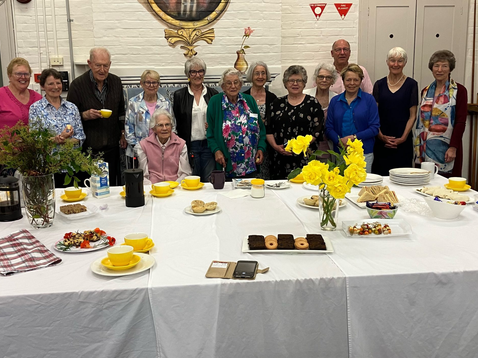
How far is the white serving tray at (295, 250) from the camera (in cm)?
196.9
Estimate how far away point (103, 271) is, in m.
1.83
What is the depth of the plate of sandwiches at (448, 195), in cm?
267.8
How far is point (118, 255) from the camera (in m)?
1.82
